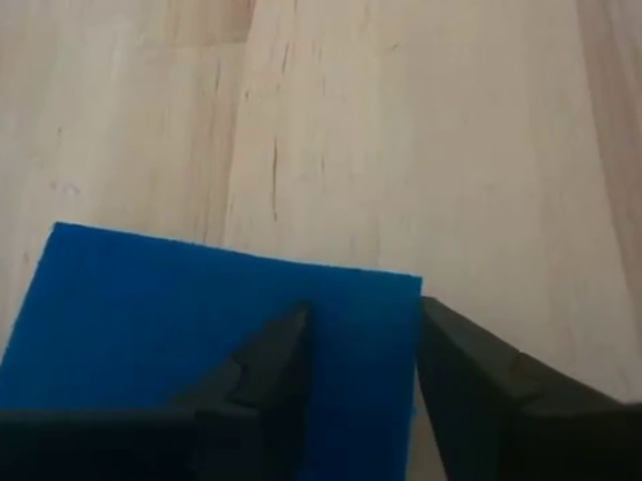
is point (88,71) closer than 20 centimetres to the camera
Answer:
yes
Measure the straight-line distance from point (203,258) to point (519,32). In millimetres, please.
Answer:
about 123 millimetres
